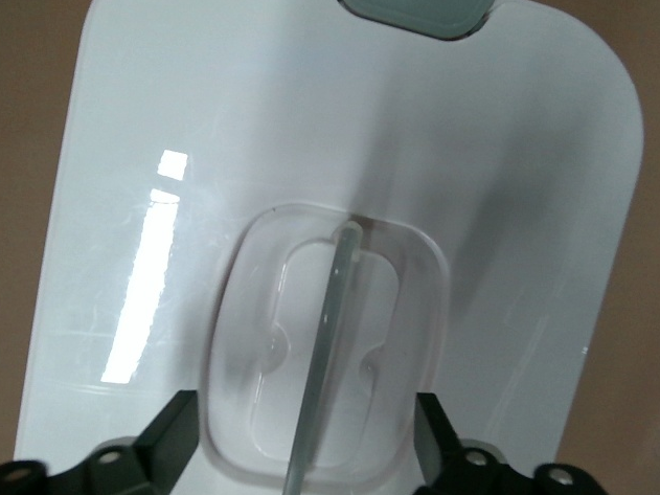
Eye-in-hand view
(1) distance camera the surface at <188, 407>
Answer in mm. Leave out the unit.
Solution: 143
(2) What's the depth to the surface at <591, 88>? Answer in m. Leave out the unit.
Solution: 0.180
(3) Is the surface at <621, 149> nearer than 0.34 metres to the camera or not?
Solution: yes
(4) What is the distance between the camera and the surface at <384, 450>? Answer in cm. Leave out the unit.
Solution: 20.1
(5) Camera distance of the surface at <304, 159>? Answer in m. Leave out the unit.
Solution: 0.174
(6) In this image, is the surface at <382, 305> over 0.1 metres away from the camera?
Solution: yes
